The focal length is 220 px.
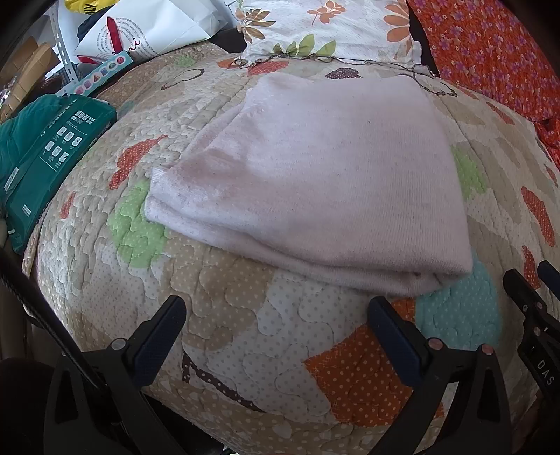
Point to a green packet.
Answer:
(46, 157)

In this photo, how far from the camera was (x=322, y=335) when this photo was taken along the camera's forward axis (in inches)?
4.24

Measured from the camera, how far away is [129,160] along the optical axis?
0.222 meters

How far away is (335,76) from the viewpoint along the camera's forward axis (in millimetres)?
291

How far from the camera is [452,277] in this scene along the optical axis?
0.296 feet

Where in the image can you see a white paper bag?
[157, 27]

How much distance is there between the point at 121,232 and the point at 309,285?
0.165 meters

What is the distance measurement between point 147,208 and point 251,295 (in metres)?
0.098

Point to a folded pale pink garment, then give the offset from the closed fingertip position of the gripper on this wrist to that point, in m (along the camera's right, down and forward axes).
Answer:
(322, 174), offset (0.029, -0.072, -0.003)

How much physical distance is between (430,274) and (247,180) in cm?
12.4

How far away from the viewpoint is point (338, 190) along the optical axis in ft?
0.396

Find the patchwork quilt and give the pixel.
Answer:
(224, 336)

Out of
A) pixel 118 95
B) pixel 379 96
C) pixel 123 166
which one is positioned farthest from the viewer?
pixel 118 95

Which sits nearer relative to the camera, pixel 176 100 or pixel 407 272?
pixel 407 272

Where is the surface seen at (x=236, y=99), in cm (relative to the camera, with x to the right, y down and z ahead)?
(-6.1, -20.1, 27.2)

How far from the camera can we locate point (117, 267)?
0.464 feet

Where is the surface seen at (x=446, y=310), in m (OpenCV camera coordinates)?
(0.106, 0.047, 0.097)

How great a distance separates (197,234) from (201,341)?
0.224ft

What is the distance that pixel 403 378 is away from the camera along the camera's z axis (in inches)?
2.40

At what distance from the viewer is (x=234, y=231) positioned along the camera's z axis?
4.89 inches

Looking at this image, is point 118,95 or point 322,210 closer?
point 322,210
